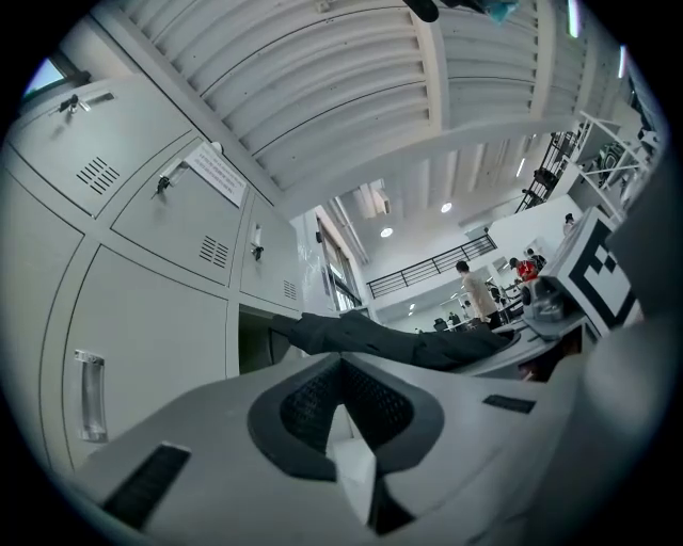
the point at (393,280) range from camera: 19.9 ft
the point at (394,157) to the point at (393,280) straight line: 17.2 ft
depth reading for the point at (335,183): 4.7 ft
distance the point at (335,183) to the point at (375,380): 5.3 ft
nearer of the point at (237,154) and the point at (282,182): the point at (237,154)
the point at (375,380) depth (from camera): 0.2 ft
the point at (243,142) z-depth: 3.5 ft
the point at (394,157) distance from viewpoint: 4.1 ft
